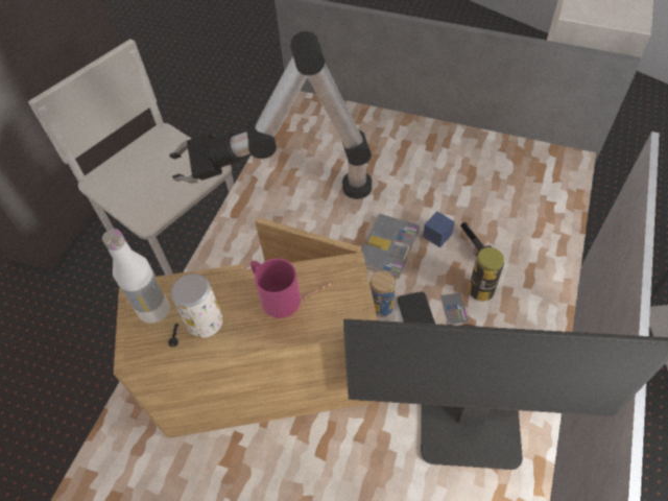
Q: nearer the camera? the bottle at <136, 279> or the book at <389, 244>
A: bottle
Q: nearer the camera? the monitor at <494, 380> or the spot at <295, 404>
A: monitor at <494, 380>
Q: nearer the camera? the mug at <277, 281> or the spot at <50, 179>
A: mug at <277, 281>
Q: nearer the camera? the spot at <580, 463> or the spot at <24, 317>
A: spot at <580, 463>
